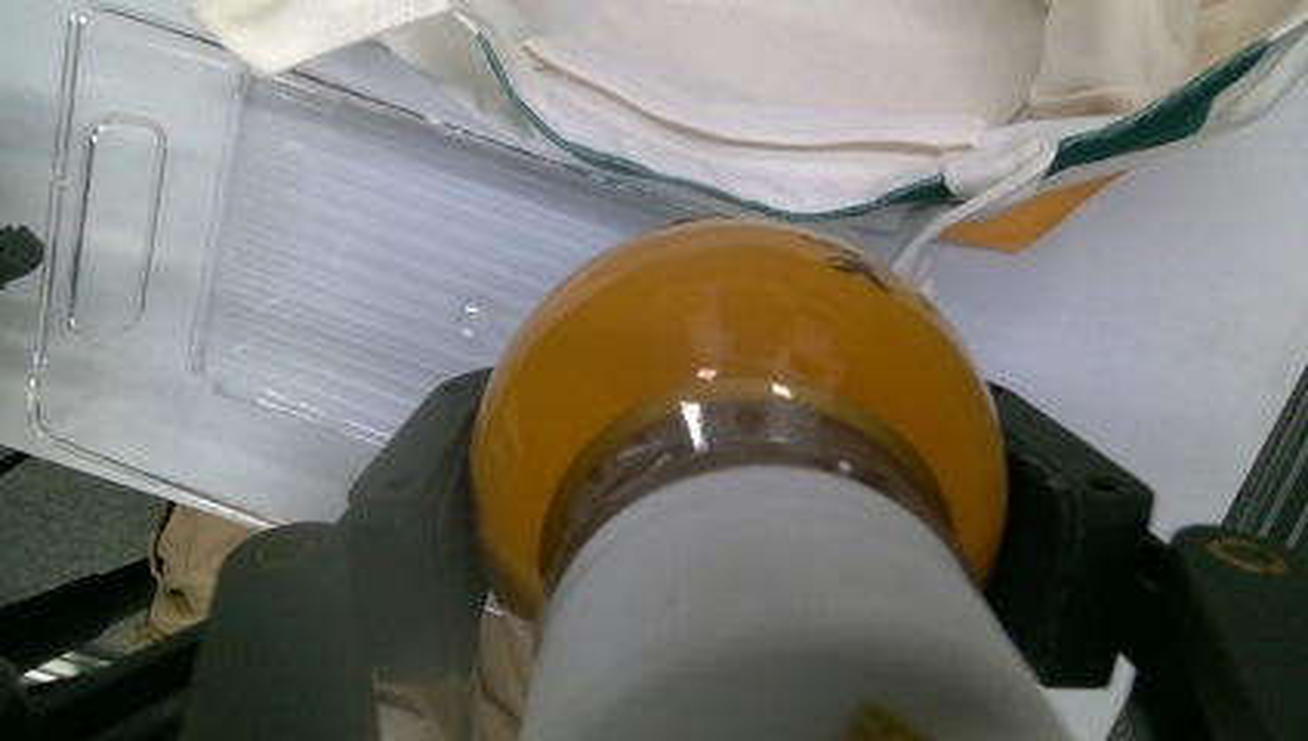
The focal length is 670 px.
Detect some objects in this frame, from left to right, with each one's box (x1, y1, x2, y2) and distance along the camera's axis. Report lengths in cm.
1. clear plastic tray: [31, 6, 691, 522]; 30.3 cm
2. white cloth bag: [194, 0, 1308, 266]; 25.7 cm

